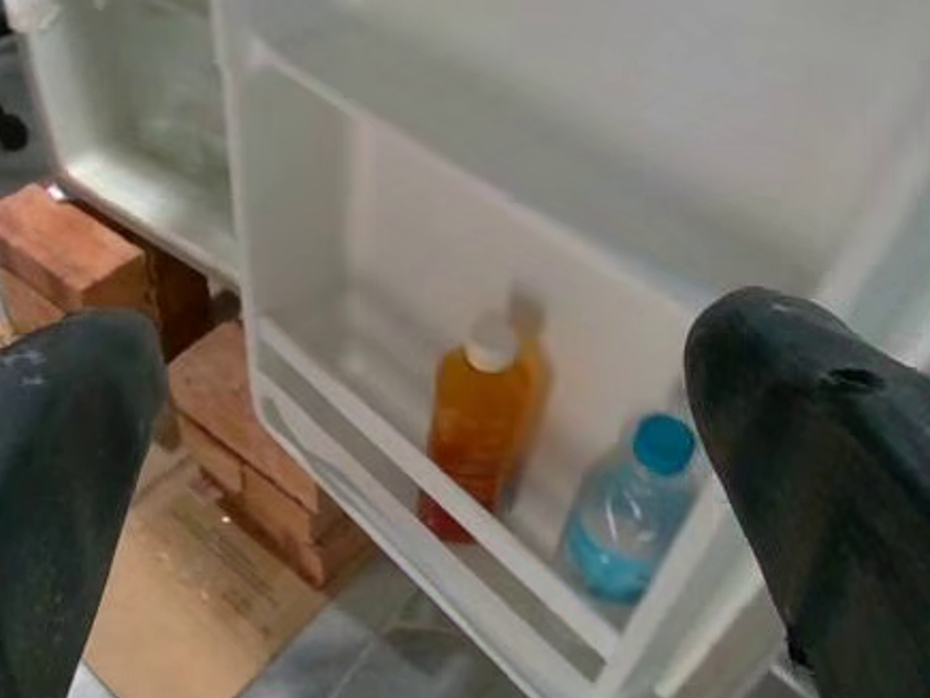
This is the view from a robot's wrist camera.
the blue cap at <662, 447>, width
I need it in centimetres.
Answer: 2.8 cm
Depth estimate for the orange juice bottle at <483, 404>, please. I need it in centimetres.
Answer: 51.2 cm
